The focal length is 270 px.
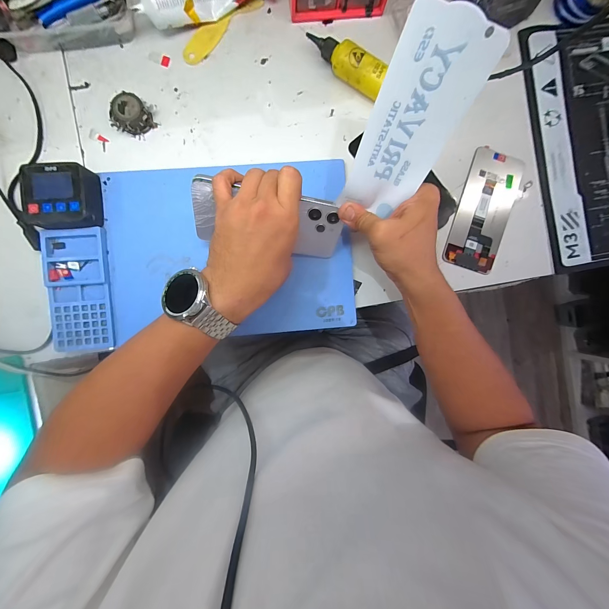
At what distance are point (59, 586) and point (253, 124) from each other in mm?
472

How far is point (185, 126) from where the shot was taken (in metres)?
0.347

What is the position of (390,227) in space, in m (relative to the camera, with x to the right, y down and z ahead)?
(0.080, -0.072, 0.249)

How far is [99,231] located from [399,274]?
1.189 ft

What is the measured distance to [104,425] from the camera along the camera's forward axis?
232mm

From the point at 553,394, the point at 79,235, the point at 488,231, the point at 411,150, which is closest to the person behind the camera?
the point at 411,150

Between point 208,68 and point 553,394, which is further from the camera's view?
point 553,394

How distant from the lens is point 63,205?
306 mm

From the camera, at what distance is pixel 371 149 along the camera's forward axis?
0.241 meters

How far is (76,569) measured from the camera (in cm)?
18.6

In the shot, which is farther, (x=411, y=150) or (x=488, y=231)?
(x=488, y=231)

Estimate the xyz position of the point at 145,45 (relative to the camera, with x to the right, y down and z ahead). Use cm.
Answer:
(-20.5, -33.4, 34.4)

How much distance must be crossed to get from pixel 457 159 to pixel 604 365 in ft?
4.158

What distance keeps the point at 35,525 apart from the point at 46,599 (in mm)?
54

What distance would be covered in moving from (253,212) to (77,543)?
0.292m

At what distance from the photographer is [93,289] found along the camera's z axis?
13.12 inches

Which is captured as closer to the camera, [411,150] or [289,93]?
[411,150]

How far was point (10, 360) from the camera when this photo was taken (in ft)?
1.109

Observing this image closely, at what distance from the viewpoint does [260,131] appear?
1.162 feet

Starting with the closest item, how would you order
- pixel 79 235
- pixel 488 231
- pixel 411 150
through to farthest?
pixel 411 150 < pixel 79 235 < pixel 488 231

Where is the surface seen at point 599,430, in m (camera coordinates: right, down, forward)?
(1.211, 0.517, 1.092)

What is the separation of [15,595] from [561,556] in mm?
356

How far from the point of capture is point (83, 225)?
1.030 ft
